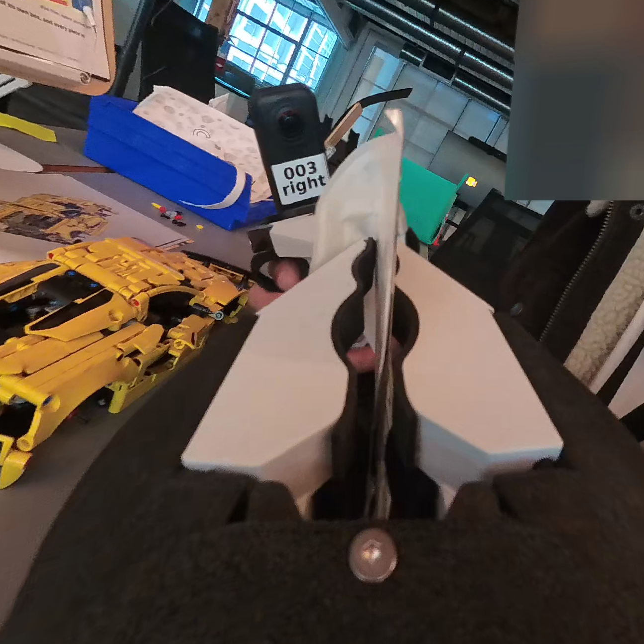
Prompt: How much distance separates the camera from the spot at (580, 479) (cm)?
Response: About 6.0cm.

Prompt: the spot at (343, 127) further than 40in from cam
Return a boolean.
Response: True

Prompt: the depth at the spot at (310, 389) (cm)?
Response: That's 8.0cm.

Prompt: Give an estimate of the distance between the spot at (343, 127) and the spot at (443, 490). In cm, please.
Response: It's about 170.9cm.

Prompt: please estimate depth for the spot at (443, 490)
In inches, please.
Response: It's about 3.0in away.

